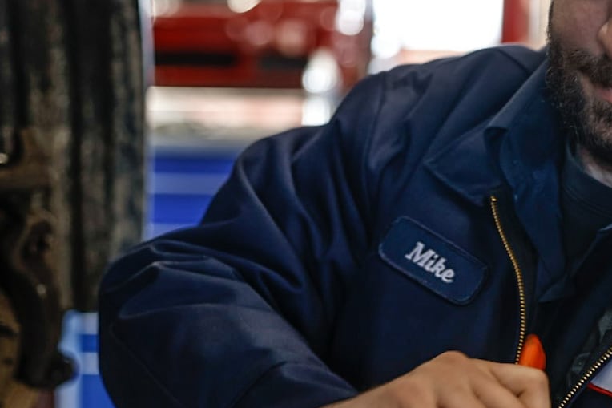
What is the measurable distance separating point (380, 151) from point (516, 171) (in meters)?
0.14

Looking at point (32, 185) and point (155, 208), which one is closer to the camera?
point (32, 185)

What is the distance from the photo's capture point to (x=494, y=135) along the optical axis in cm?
104

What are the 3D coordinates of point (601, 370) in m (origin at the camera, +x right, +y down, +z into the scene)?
(0.23, 0.13, 0.92)

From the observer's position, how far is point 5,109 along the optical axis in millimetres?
1451

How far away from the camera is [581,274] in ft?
3.27

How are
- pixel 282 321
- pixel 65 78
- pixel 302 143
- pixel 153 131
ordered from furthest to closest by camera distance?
pixel 153 131
pixel 65 78
pixel 302 143
pixel 282 321

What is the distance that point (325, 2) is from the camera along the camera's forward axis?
12.4ft

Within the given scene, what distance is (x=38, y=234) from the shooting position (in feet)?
4.36

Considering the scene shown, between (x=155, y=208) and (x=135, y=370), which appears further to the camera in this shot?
(x=155, y=208)

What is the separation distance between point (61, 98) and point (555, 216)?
73 cm

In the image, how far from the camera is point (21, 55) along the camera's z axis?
1482 mm

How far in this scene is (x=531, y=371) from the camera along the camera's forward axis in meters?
0.75

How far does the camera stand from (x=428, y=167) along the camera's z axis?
1050mm

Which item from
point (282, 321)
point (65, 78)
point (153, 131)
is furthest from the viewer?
point (153, 131)

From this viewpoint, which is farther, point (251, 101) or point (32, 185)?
point (251, 101)

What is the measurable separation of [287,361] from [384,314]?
157mm

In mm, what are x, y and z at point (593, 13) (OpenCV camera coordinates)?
(225, -149, 944)

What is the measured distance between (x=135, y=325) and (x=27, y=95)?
1.88 ft

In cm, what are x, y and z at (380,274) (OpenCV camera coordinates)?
(6, 6, 102)

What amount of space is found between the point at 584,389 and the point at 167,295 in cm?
34

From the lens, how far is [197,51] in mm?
3888

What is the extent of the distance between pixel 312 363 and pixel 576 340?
9.2 inches
